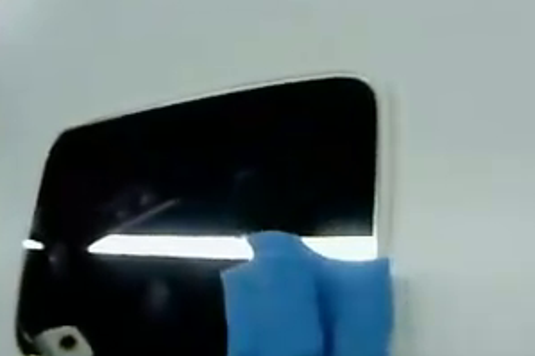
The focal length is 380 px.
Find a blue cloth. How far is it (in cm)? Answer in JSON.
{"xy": [308, 313], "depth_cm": 11.1}
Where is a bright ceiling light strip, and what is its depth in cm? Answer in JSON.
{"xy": [353, 247], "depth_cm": 13.7}
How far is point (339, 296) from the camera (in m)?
0.112
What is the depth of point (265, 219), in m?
0.154
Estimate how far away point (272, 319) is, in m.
0.112
